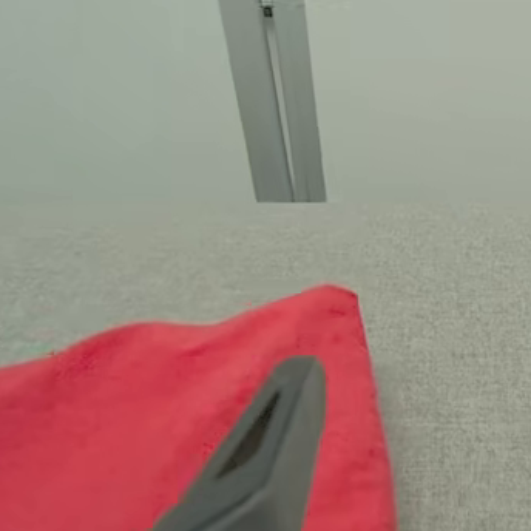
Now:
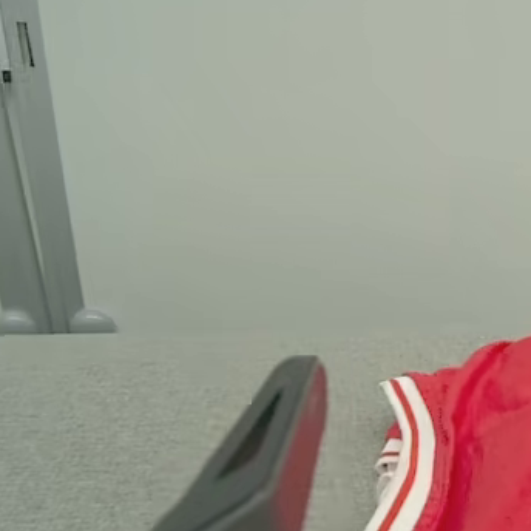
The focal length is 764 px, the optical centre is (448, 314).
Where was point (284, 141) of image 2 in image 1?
[515, 27]
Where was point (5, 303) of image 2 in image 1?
[257, 192]
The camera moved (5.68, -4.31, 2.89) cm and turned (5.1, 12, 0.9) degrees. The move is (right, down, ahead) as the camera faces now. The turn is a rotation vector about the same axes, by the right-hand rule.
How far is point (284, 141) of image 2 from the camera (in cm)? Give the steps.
Match in image 1: (515, 27)
Lens distortion: small
Corrected for the turn = (515, 27) rotated by (-5.1, -12, -0.9) degrees = (351, 102)
Shift in x = 351 - 284 = 67 px
Pixels from centre = 351 - 448 = -97 px
Depth = (focal length × move right - pixels from centre × move ahead) / shift = (764 × 5.68 - (-97) × 2.89) / 67 = (4339.52 - (-280.33)) / 67 = 4619.85 / 67 = 69.0 cm
